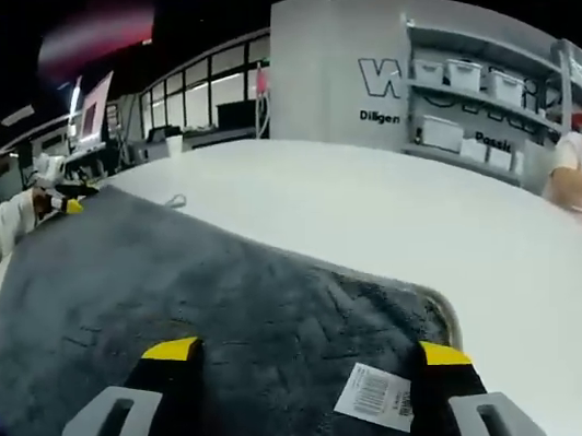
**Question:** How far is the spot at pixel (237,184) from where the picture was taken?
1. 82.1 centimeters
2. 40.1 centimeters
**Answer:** 2

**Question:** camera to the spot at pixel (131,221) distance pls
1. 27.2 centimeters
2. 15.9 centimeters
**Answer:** 1

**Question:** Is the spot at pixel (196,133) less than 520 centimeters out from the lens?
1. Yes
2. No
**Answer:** 1

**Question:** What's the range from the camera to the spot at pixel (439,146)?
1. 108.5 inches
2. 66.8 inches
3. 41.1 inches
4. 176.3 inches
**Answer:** 2

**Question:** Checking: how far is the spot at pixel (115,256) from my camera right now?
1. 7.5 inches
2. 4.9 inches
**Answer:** 1

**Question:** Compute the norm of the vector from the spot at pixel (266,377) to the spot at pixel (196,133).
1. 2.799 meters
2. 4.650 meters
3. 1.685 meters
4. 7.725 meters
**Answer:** 1

